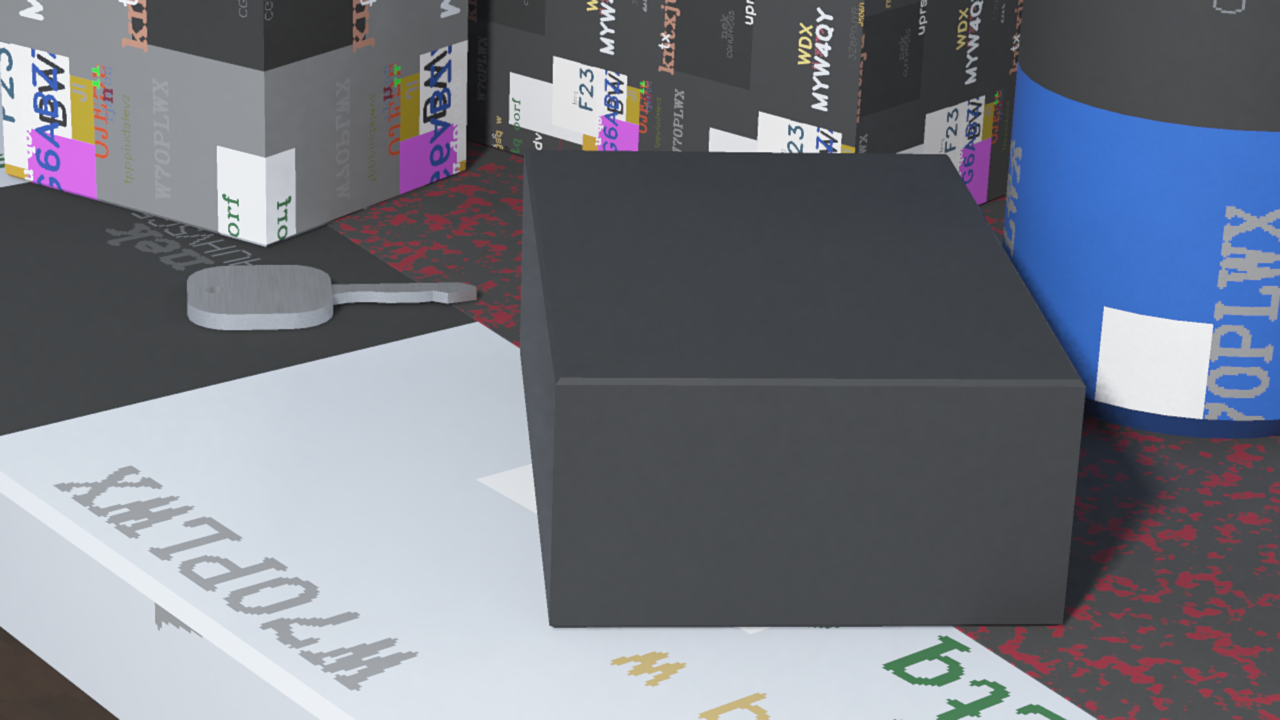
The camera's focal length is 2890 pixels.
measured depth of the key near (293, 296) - 55.4cm
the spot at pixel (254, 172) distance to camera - 58.4cm
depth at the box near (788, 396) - 42.1cm
